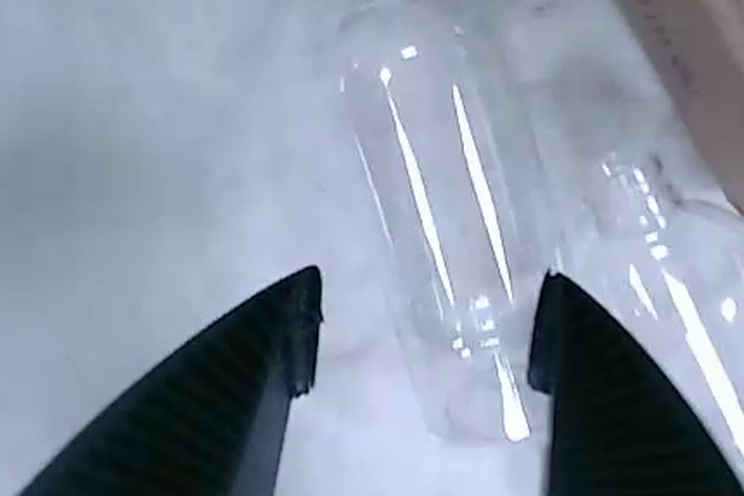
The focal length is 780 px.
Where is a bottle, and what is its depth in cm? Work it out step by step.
Position in the image: (445, 146)
Edges: (375, 196), (535, 159)
Span in the image = √((535 - 375)² + (196 - 159)²) = 164 px
Physical span ≈ 4.2 cm
Distance from the camera = focal length · physical span / span in the image = 780 · 4.2 / 164 = 20.0 cm
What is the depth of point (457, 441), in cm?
21.6
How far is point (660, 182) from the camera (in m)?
0.20
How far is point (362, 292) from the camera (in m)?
0.20
